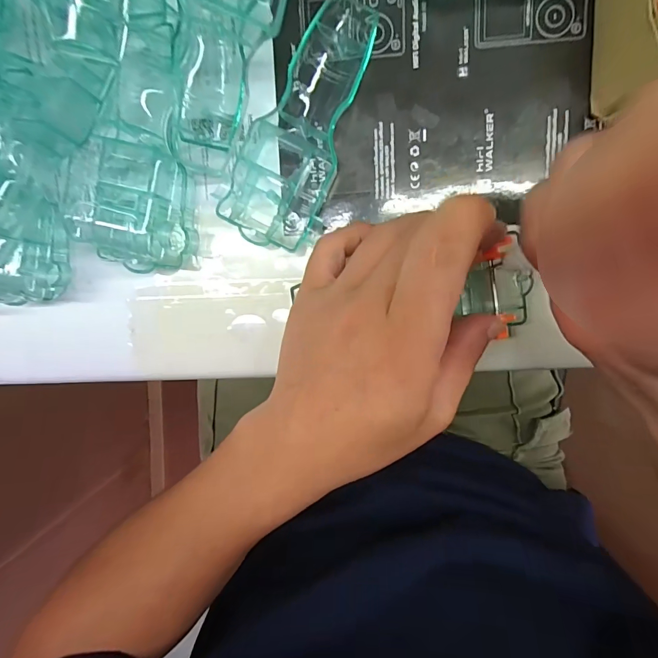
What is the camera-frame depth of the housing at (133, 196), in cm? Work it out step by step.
Opposite edges: (134, 127), (135, 273)
Real span across the view ≈ 8.0 cm
Apparent span = √((135 - 134)² + (273 - 127)²) = 146 px
Focal length ≈ 370 px
Depth = focal length × real span / apparent span = 370 × 8.0 / 146 = 20.3 cm
